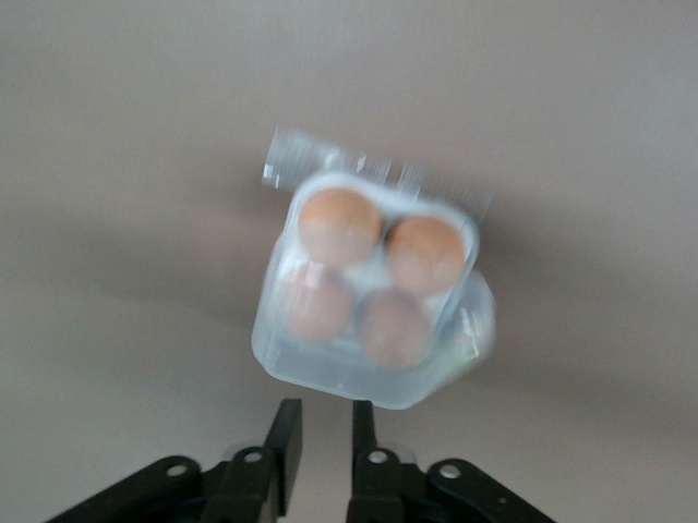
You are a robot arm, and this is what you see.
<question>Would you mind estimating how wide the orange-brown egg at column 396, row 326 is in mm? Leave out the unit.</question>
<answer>39</answer>
